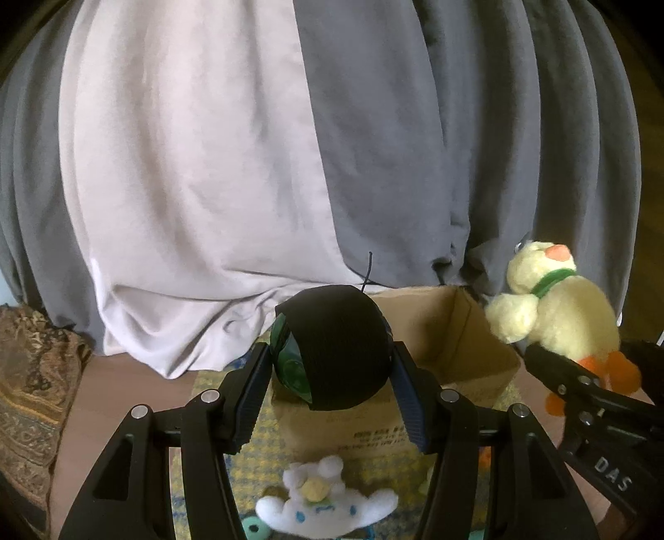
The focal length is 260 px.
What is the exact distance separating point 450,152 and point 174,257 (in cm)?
40.5

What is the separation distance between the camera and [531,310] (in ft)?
0.37

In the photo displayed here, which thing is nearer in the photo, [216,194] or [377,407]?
[377,407]

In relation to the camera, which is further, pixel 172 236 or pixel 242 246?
pixel 242 246

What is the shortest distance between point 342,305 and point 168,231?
0.29m

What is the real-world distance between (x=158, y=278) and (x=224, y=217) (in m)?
0.12

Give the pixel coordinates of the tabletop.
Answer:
[111, 398]

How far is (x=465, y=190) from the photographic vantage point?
14.34 inches

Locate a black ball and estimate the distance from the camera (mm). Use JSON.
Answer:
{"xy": [336, 347], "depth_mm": 97}

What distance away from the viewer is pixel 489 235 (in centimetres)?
34.2

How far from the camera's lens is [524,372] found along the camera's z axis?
1.123 ft

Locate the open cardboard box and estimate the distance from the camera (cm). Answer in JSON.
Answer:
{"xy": [464, 353], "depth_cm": 29.7}

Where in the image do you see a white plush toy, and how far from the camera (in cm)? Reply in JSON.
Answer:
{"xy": [324, 502], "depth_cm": 17.6}

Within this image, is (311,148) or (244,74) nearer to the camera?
(244,74)

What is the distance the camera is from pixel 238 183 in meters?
0.29

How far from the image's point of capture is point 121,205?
0.22m

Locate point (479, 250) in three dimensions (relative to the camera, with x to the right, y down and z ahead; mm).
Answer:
(245, -52, 368)

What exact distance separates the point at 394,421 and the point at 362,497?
0.10m

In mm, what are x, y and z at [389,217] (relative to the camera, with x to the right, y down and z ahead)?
(88, -97, 367)

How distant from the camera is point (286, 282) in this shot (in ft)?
1.47

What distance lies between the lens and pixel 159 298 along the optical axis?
1.103 feet
